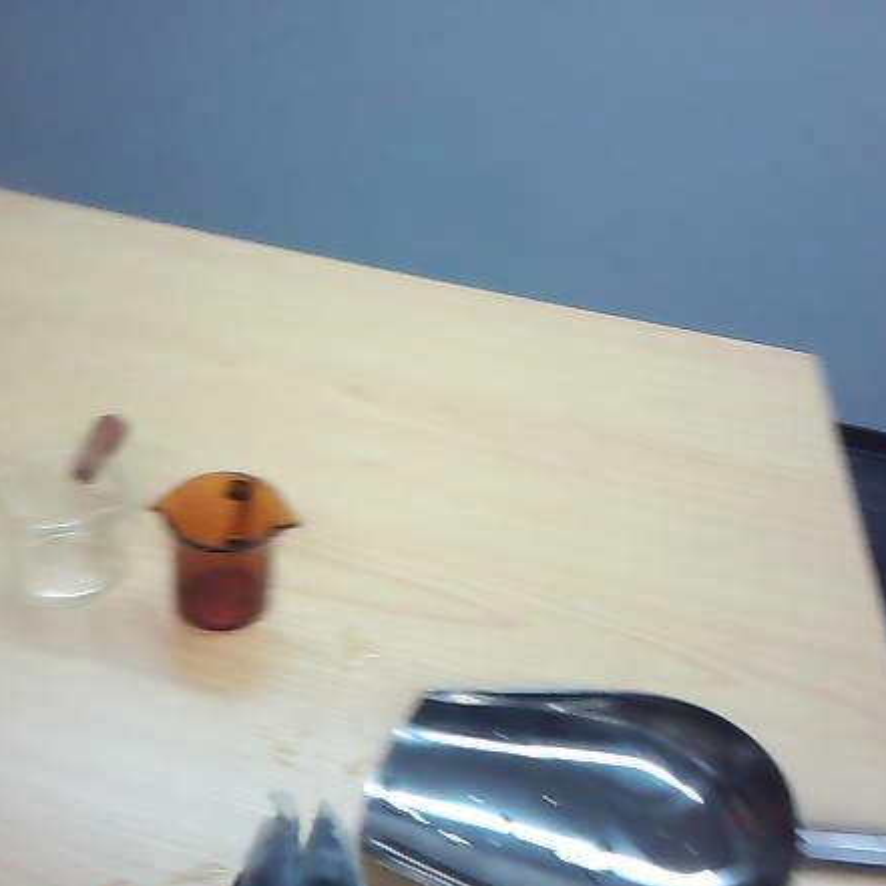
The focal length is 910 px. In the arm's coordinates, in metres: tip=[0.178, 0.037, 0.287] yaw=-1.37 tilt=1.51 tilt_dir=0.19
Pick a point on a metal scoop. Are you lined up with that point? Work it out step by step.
Metal scoop: pixel (581, 814)
Spot straight below the gripper: below the image
Offset right in the image ≈ 0.111 m
Offset up in the image ≈ 0.175 m
Image right, in the arm's axes = (cos(yaw), sin(yaw)) = (cos(-1.37), sin(-1.37)) = (0.199, -0.980)
Image up, in the arm's axes = (-sin(yaw), cos(yaw)) = (0.980, 0.199)
Move = offset right · image right + offset up · image up = 0.111 · (0.199, -0.980) + 0.175 · (0.980, 0.199) = (0.194, -0.074) m
Goal = tip + move = (0.178, 0.037) + (0.194, -0.074) = (0.372, -0.037) m
Length of the move = √(0.194² + (-0.074)²) = 0.208 m
Lined up (within 0.02 m)? 0.208 ≥ 0.02, so no
